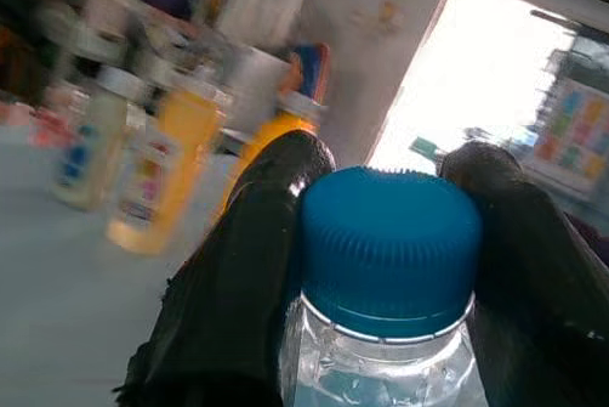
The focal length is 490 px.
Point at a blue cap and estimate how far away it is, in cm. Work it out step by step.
Location: (392, 238)
Edge pixels: (304, 245), (476, 262)
Size in pixels = √((476 - 304)² + (262 - 245)²) = 173 px
True size ≈ 2.5 cm
Depth = focal length · true size / size in pixels = 490 · 2.5 / 173 = 7.1 cm
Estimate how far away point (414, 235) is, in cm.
6.9
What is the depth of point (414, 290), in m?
0.069
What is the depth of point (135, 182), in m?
0.415
